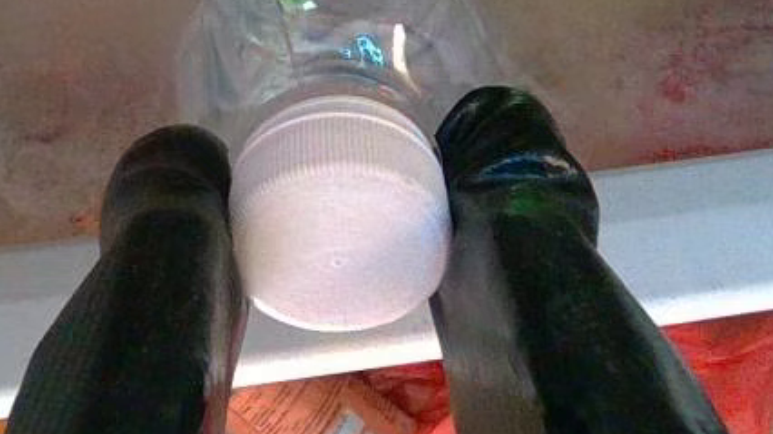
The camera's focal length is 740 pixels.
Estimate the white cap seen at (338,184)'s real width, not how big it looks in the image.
0.026 metres
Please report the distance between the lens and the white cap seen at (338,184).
0.086 metres
